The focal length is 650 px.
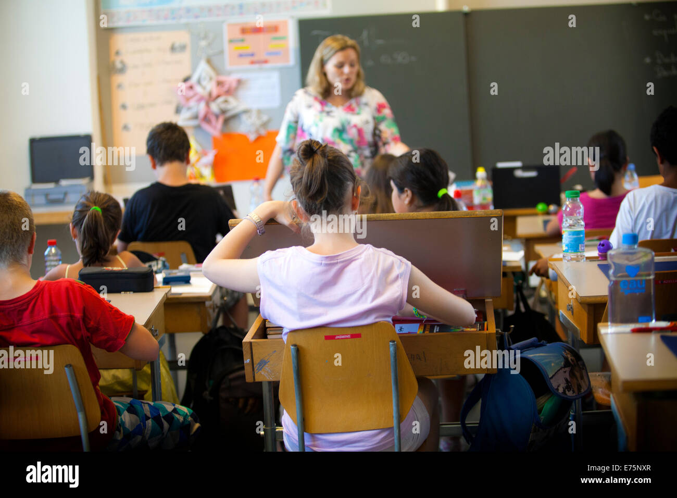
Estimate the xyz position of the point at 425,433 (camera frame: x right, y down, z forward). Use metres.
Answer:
(0.23, 0.49, 1.72)

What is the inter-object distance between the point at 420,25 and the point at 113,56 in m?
2.53

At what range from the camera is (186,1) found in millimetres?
5371

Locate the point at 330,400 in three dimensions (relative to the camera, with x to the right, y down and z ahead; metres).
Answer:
(-0.02, 0.36, 1.54)

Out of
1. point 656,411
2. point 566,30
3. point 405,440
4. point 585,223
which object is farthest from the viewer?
point 566,30

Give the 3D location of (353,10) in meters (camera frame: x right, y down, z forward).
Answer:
(0.12, -1.93, 5.28)

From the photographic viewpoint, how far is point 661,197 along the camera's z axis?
7.55ft

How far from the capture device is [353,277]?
1.55 meters

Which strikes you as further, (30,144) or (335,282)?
(30,144)

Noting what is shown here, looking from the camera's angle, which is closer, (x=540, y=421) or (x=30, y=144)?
(x=540, y=421)

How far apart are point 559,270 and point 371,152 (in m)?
1.58

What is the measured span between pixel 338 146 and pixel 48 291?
2.13 metres

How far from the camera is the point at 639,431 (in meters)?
1.37

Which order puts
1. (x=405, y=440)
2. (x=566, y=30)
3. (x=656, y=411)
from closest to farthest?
(x=656, y=411), (x=405, y=440), (x=566, y=30)

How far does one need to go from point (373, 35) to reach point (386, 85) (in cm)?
40

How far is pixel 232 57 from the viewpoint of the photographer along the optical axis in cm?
536

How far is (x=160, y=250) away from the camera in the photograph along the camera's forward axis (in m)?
2.96

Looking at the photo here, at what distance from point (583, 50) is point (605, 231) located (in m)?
2.65

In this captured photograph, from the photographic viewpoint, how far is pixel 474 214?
1.80m

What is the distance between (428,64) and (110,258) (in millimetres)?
3501

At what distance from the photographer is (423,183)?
93.0 inches

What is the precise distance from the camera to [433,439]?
1822 millimetres

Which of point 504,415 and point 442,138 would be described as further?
point 442,138
